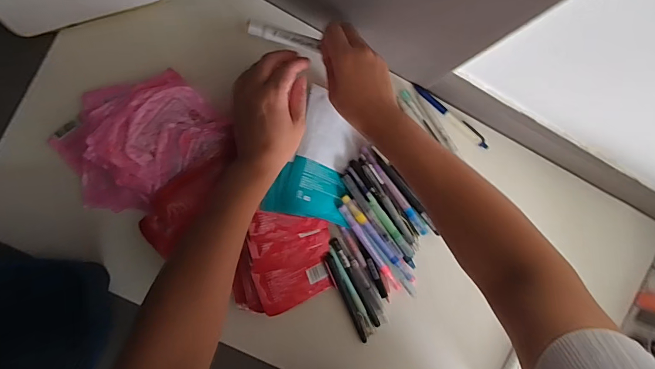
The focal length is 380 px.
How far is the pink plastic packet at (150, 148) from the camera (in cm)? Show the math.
Edge pixels: (84, 204), (208, 104)
Real size across the line of sight: about 20.8 cm
Apparent size = sqrt((208 - 84)^2 + (204 - 104)^2) = 159 px
Distance from the camera = focal length * real size / apparent size = 380 * 20.8 / 159 = 49.7 cm
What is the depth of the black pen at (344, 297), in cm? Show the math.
Edge pixels: (326, 254), (366, 341)
Real size across the line of sight: about 13.8 cm
Apparent size = sqrt((366 - 326)^2 + (341 - 254)^2) = 96 px
Distance from the camera = focal length * real size / apparent size = 380 * 13.8 / 96 = 54.6 cm
